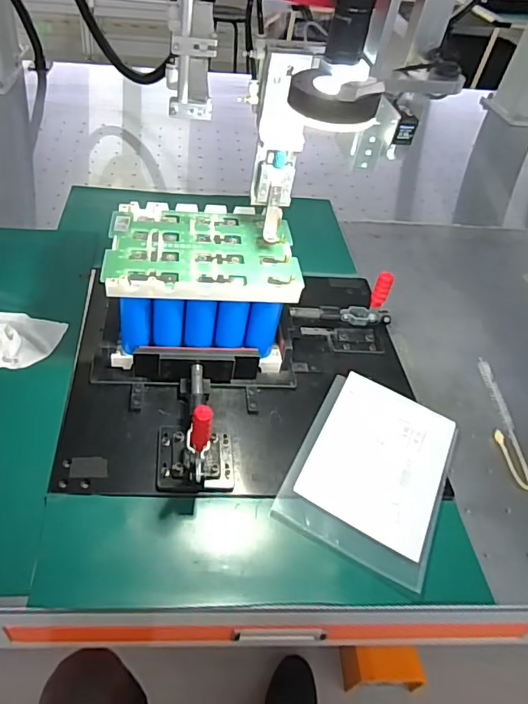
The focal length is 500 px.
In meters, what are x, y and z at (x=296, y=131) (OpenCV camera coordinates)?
(0.036, -0.260, 0.566)

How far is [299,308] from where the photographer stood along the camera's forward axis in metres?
0.76

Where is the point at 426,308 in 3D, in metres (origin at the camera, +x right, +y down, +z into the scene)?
(0.265, -0.080, 0.879)

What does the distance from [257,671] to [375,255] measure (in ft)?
2.92

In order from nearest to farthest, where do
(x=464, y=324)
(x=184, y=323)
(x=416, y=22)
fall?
1. (x=416, y=22)
2. (x=184, y=323)
3. (x=464, y=324)

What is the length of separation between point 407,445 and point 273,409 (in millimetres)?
173

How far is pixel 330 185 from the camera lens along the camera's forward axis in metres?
1.12

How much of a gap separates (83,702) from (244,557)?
261 millimetres

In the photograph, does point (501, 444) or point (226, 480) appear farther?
point (501, 444)

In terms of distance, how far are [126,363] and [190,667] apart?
71.5 centimetres

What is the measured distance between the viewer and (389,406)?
724 millimetres

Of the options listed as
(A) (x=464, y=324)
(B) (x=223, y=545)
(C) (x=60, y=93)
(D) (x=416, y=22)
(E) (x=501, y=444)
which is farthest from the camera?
(C) (x=60, y=93)

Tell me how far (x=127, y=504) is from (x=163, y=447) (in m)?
0.08

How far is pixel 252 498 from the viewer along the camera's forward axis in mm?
616

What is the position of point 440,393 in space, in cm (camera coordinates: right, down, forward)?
(24.3, 5.1, 76.2)

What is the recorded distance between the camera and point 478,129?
161.3 cm

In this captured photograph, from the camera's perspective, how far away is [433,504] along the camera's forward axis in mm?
646

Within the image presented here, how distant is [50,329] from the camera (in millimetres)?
707

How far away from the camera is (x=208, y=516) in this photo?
59.3 cm

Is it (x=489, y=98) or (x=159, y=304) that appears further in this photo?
(x=489, y=98)

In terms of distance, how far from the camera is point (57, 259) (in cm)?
80.5

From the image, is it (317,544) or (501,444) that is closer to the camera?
(317,544)

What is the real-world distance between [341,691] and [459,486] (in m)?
0.78
